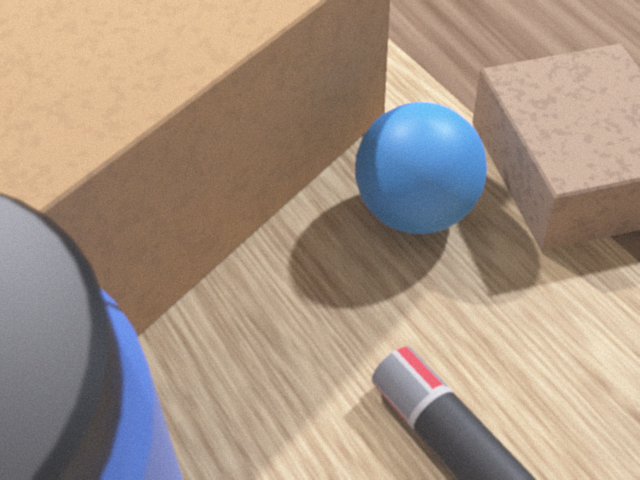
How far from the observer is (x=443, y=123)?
0.851 ft

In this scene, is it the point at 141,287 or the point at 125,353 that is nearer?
the point at 125,353

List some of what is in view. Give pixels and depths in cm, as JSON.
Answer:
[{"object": "ball", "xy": [420, 167], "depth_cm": 25.5}]

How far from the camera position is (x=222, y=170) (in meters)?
0.254

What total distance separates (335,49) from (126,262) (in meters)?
0.090

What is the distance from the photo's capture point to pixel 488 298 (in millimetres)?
268

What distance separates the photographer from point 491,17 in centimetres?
35.8

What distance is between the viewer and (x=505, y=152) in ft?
0.952

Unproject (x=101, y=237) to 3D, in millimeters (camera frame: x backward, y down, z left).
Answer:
(-225, -1, 54)

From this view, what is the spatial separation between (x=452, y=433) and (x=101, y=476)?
0.406ft

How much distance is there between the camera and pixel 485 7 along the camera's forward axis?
14.27 inches

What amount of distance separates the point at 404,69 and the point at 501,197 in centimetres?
7.1

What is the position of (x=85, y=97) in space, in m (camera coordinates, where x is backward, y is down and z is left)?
(-0.228, -0.036, 0.059)

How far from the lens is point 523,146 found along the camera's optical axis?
0.275 m

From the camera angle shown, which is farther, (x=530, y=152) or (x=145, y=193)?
(x=530, y=152)

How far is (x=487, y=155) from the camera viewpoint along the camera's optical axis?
0.306 m

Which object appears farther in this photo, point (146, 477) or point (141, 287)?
point (141, 287)

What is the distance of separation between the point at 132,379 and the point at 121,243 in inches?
4.10
